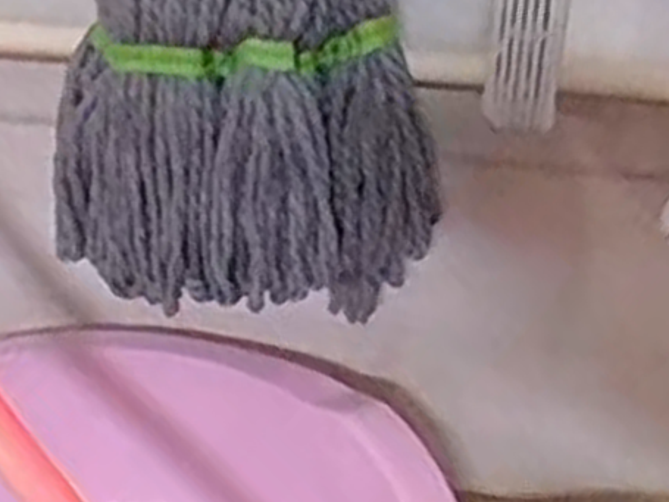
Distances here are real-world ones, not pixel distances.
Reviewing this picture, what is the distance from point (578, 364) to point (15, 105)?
38.0 cm

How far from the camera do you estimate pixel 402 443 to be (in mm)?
649

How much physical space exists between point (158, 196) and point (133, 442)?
0.227m

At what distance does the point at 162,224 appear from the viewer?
588mm

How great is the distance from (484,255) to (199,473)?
0.733ft

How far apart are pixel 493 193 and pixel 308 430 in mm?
174

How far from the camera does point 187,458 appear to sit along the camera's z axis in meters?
0.752

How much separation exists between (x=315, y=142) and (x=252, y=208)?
0.047 meters

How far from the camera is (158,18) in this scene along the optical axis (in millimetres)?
533

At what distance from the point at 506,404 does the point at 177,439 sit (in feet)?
0.694

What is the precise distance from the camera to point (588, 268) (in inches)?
27.77

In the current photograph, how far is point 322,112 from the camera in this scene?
22.68 inches

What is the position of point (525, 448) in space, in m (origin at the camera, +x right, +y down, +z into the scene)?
(0.129, 0.133, 0.798)

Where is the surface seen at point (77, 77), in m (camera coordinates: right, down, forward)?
(-0.126, -0.086, 0.590)

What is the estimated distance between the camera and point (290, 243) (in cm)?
58.8

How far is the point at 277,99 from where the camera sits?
0.544 meters

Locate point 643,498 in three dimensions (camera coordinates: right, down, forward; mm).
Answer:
(211, 168, 802)

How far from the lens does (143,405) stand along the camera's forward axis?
0.746 metres
